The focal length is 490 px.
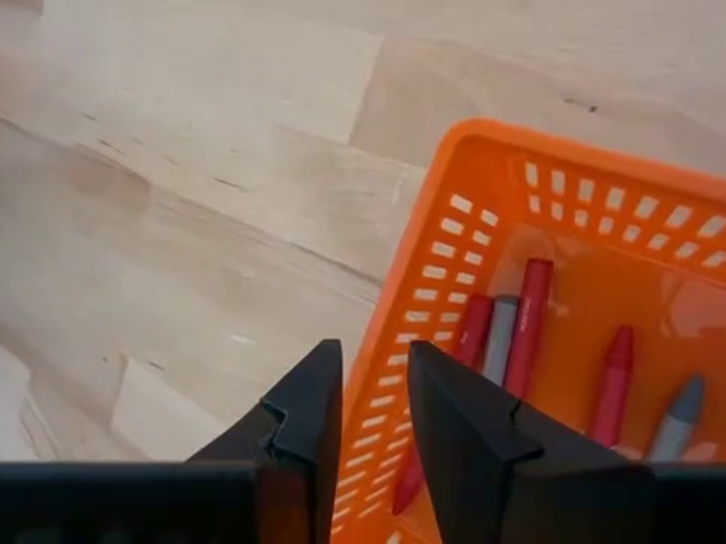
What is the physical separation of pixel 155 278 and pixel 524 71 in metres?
0.194

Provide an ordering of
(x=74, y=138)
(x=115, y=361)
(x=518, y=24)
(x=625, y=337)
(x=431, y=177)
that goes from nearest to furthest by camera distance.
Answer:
(x=431, y=177) → (x=625, y=337) → (x=518, y=24) → (x=115, y=361) → (x=74, y=138)

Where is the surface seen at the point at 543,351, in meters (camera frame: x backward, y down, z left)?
(-0.167, 0.027, -0.060)

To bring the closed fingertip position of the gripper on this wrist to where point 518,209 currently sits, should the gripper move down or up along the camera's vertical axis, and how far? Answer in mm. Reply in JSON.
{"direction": "up", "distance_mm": 40}

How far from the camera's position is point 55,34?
0.953ft

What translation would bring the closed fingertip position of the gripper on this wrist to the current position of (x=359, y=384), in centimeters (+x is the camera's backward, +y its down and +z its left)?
(-2.5, 1.2, 0.5)

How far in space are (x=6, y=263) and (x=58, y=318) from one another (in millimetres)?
66

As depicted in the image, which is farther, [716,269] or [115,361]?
[115,361]

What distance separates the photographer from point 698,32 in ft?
0.504

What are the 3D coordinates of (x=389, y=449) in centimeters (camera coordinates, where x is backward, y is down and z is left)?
(-16.7, 6.1, -0.9)

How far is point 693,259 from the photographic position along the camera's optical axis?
14.2 cm

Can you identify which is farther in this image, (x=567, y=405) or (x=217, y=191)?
(x=217, y=191)

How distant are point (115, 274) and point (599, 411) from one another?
0.782ft

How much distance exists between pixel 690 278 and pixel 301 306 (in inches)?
5.43

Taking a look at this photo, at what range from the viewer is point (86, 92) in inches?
10.85

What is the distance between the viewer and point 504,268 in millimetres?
173

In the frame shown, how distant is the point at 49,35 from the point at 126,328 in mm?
194

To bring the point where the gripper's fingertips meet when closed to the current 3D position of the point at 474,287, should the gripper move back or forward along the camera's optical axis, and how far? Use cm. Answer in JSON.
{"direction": "forward", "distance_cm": 6.2}

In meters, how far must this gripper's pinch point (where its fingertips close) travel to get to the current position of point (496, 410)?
0.040

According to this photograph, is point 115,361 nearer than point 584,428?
No

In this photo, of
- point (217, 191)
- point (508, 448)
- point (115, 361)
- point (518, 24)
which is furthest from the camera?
point (115, 361)

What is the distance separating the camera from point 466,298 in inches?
6.79

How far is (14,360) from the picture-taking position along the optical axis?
0.982ft

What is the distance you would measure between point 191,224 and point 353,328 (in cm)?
10.1

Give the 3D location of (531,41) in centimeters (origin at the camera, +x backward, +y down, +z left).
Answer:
(-17.4, -8.0, -5.8)

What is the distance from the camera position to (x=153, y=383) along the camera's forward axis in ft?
0.807

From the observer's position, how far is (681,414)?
14.6cm
